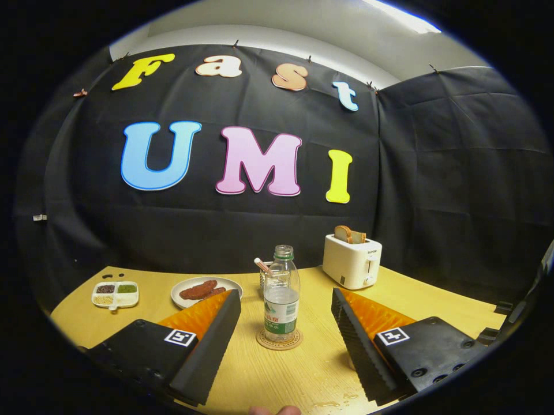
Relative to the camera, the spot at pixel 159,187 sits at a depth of 0.570 m.
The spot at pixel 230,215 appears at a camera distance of 0.671 m.
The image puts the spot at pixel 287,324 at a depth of 0.262 m.
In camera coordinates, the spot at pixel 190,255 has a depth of 0.616 m.
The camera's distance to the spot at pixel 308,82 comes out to 0.820 m.
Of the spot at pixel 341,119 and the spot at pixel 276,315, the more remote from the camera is the spot at pixel 341,119.
